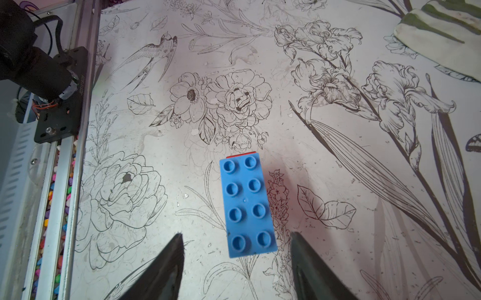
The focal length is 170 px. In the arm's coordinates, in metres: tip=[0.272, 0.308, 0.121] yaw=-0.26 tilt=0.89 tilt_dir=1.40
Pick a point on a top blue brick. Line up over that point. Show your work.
Top blue brick: at (251, 236)
Going straight down, the gripper lands at: (240, 241)
Error right in the picture ≈ 0.007 m
Error up in the picture ≈ 0.003 m
Picture right, in the arm's axes = (cos(yaw), sin(yaw)) = (cos(-0.26), sin(-0.26)) = (0.966, -0.257)
Picture up, in the arm's axes = (-sin(yaw), cos(yaw)) = (0.257, 0.966)
Move = error right · picture right + error up · picture up = 0.007 · (0.966, -0.257) + 0.003 · (0.257, 0.966) = (0.008, 0.001) m
Goal = tip + move = (0.272, 0.308) + (0.008, 0.001) = (0.280, 0.309) m
Distance to move = √(0.008² + 0.001²) = 0.008 m
Lined up to begin with (within 0.02 m)? 0.008 < 0.02, so yes
